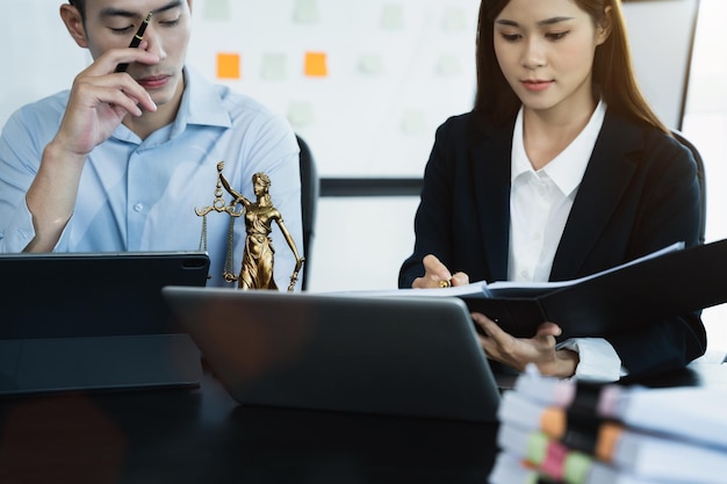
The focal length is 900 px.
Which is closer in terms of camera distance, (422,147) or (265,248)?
(265,248)

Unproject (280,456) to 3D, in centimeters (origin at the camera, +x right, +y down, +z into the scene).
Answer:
(-8, 21, 87)

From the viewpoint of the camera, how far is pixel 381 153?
388cm

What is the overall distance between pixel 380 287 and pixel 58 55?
1.62 m

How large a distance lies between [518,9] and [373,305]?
957 mm

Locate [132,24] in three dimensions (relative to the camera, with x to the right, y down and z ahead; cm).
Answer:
(-46, -44, 180)

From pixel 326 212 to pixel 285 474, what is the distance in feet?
10.2

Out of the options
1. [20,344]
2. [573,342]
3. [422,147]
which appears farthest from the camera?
[422,147]

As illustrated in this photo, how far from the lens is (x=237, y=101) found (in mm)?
2010

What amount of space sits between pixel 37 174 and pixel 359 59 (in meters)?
2.34

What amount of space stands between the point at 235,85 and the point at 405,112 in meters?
0.74

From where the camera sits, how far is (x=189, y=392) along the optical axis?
109cm

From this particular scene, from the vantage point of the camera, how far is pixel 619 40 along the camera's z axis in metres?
1.65

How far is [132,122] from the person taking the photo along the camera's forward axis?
1.89 metres

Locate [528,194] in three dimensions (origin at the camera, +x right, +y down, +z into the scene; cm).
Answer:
(32, -9, 176)

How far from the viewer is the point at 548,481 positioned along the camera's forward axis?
53cm

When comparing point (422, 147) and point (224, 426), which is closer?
point (224, 426)

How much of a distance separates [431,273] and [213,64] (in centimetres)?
250

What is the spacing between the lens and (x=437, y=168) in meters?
1.86

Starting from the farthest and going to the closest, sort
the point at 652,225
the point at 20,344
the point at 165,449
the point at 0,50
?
1. the point at 0,50
2. the point at 652,225
3. the point at 20,344
4. the point at 165,449

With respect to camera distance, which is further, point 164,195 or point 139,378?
point 164,195

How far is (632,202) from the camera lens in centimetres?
161

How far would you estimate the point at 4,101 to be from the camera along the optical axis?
10.8 ft
